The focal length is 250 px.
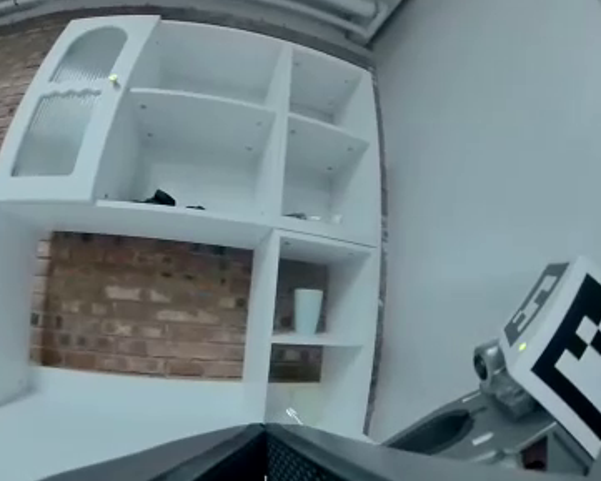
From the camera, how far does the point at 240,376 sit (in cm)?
76.2

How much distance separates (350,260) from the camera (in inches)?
30.60

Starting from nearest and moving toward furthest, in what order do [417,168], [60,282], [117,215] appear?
[117,215] < [60,282] < [417,168]

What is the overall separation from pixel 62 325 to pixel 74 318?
5.2 centimetres

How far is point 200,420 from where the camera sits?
1.839 feet

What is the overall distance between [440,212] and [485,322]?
16.32 inches

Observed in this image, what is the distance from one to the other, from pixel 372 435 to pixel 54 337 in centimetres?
134.8

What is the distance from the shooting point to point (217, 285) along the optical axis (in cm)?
81.7

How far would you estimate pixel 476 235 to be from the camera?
742 mm

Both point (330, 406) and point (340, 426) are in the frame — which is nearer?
point (340, 426)

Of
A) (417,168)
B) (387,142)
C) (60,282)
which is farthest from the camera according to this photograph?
(387,142)

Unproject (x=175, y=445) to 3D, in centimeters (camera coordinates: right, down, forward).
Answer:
(-4.5, 7.3, 6.4)

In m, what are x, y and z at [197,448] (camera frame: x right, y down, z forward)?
(-0.036, 0.072, 0.063)

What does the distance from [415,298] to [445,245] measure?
0.745 ft

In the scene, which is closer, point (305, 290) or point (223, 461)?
point (223, 461)

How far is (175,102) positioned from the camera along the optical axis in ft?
2.018

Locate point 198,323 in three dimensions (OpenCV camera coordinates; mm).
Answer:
(-341, 270, 761)

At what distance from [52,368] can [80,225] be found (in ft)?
1.510

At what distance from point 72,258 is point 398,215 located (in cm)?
126.6

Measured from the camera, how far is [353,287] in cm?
73.4

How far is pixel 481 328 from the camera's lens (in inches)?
25.56

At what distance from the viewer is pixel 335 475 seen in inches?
2.06

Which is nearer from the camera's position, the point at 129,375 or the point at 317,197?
the point at 129,375
